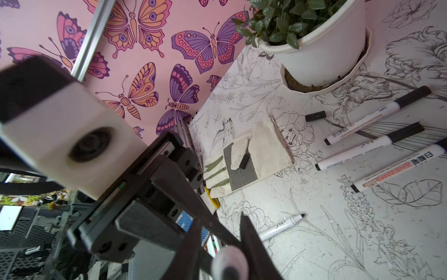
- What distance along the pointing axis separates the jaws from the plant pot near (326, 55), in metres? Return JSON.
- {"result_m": 0.223}
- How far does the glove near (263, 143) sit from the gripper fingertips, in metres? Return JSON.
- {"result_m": 0.305}
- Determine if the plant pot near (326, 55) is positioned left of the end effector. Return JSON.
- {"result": false}
